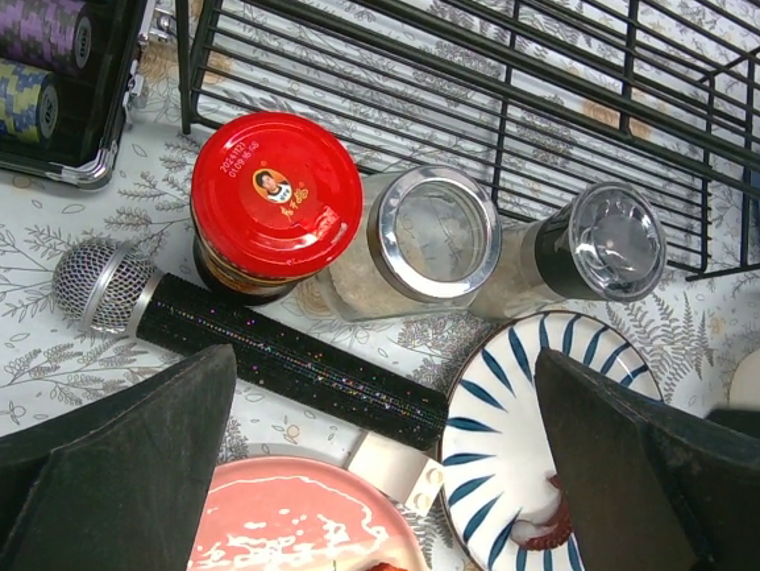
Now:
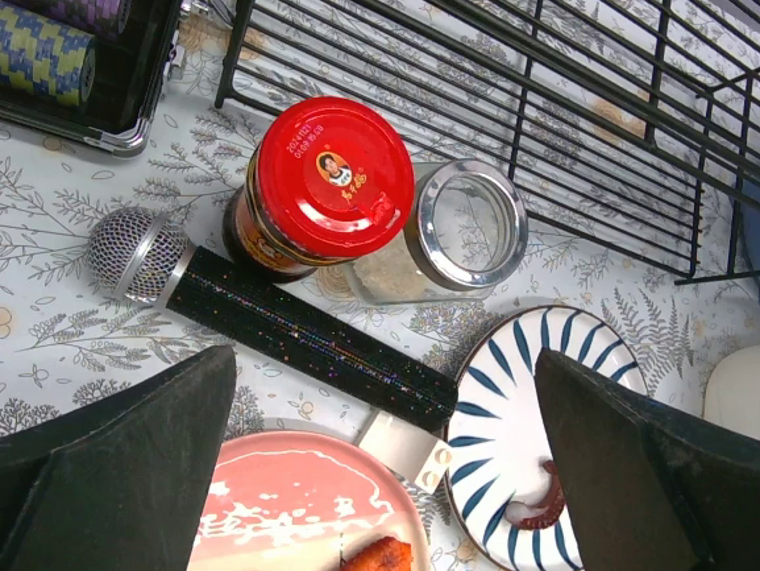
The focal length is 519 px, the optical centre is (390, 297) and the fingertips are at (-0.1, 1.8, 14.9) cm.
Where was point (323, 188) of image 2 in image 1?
[261, 206]
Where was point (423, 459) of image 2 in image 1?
[413, 480]
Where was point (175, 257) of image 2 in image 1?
[139, 286]
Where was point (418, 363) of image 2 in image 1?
[404, 379]
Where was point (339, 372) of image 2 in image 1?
[319, 394]
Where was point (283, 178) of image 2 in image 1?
[218, 199]
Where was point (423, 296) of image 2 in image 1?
[404, 309]
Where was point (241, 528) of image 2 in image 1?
[228, 559]
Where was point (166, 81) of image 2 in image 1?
[128, 110]
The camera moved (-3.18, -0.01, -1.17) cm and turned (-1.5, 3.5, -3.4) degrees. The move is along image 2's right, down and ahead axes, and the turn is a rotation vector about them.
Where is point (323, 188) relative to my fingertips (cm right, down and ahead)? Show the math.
Same point in image 1: (261, 206)
Lens distortion: small
Without the rotation = (261, 206) rotated by (1.5, -3.5, 3.4) degrees = (232, 182)
Shift in x = 232 - 323 = -91 px
Pixels from centre = 232 - 390 = -158 px
Depth = (focal length × move right - pixels from centre × move ahead) / shift = (519 × (-3.18) - (-158) × (-1.17)) / (-91) = (-1650.42 - 184.86) / (-91) = -1835.28 / (-91) = 20.2 cm
Right of the camera = (x - centre x) × depth / focal length = (323 - 390) × 20.2 / 519 = -2.6 cm
Down from the camera = (y - centre y) × depth / focal length = (188 - 297) × 20.2 / 519 = -4.2 cm
From the fingertips = (right, down, depth) - fingertips = (-2.6, -4.2, 20.2) - (-0.1, 1.8, 14.9) = (-2.5, -6.0, 5.3) cm
If I closed now, would that point be between the fingertips? no
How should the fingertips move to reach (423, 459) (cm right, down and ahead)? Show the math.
Same point in image 1: (413, 480)
Lens distortion: small
Without the rotation = (413, 480) rotated by (1.5, -3.5, 3.4) degrees = (371, 465)
Shift in x = 371 - 423 = -52 px
Pixels from centre = 371 - 390 = -19 px
Depth = (focal length × move right - pixels from centre × move ahead) / shift = (519 × (-3.18) - (-19) × (-1.17)) / (-52) = (-1650.42 - 22.23) / (-52) = -1672.65 / (-52) = 32.2 cm
Right of the camera = (x - centre x) × depth / focal length = (423 - 390) × 32.2 / 519 = 2.0 cm
Down from the camera = (y - centre y) × depth / focal length = (459 - 297) × 32.2 / 519 = 10.1 cm
From the fingertips = (right, down, depth) - fingertips = (2.0, 10.1, 32.2) - (-0.1, 1.8, 14.9) = (2.1, 8.3, 17.3) cm
If I closed now, would that point be between the fingertips? no
